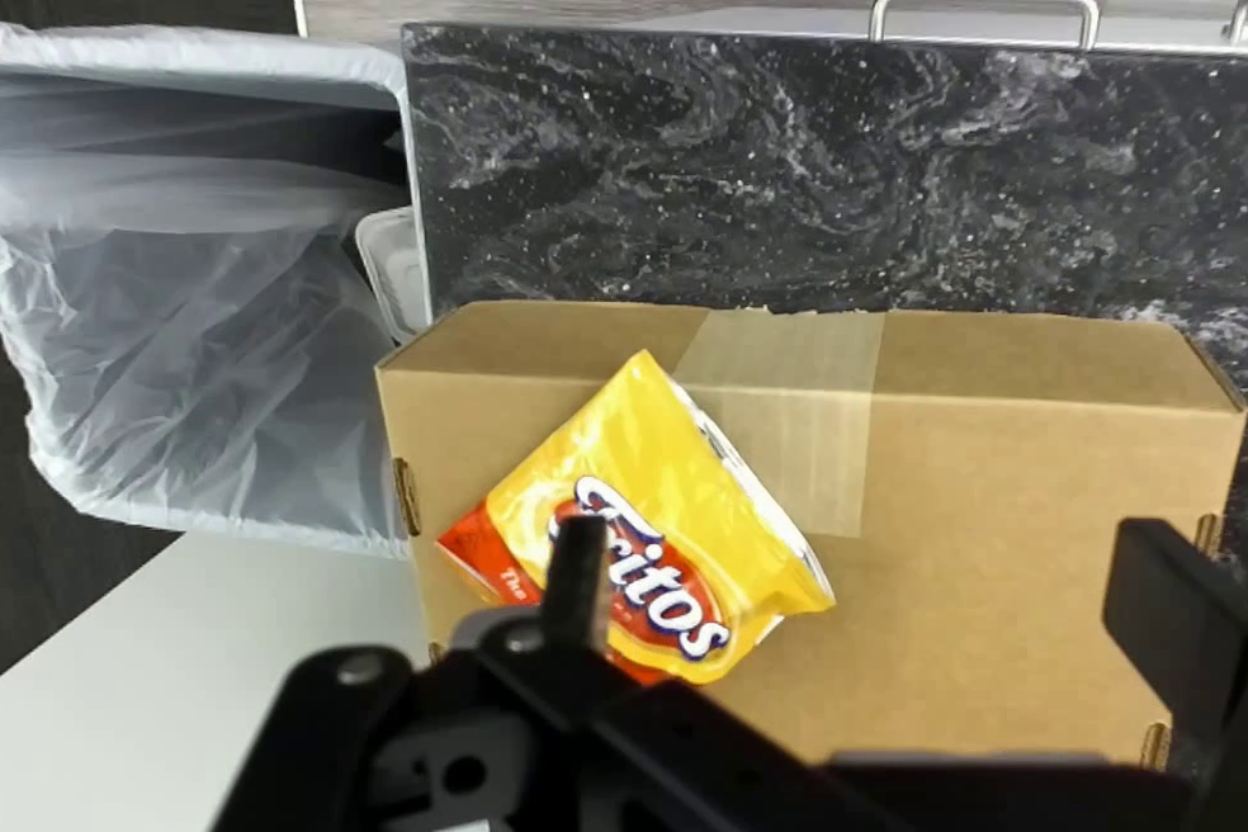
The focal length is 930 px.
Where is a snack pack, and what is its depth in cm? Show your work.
Pixel: (713, 562)
Edges: (540, 446), (739, 659)
Apparent size = sqrt((739 - 540)^2 + (659 - 446)^2) = 291 px
Actual size ≈ 11.2 cm
Distance from the camera = focal length * actual size / apparent size = 930 * 11.2 / 291 = 35.8 cm
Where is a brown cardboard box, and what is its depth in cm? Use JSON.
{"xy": [955, 439], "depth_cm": 33.1}
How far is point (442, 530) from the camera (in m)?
0.408
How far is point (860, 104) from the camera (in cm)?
37.5
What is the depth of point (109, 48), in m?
0.603
